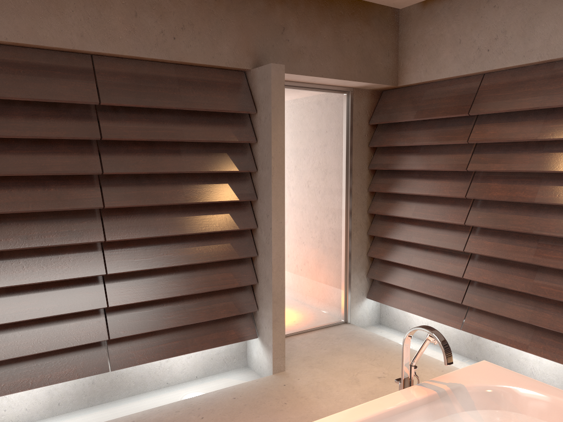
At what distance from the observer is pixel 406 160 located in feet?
12.6

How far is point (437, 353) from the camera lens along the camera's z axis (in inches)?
147

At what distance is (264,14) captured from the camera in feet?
10.6

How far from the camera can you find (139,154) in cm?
284

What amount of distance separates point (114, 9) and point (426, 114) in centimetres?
225

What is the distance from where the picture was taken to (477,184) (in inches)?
132

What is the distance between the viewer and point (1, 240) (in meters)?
2.47

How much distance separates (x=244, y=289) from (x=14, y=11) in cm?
209

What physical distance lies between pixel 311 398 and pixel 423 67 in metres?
2.52

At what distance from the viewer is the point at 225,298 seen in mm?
3231

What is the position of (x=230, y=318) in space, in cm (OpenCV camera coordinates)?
(-35, 72, 329)

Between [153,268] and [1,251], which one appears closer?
[1,251]

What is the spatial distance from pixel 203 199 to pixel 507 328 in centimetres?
216

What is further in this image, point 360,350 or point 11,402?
point 360,350

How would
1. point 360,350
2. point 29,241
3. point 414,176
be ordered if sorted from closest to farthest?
point 29,241 → point 360,350 → point 414,176

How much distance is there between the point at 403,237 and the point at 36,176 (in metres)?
2.66

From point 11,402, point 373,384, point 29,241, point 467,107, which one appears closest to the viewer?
point 29,241

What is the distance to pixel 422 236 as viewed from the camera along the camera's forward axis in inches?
148

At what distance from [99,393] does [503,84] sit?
3.22 m

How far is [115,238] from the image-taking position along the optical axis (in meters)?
2.76

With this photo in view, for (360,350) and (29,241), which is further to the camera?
(360,350)

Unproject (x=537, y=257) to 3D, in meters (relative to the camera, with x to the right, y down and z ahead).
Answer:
(1.57, 0.29, 2.99)

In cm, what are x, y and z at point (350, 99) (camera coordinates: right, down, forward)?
(57, -92, 402)
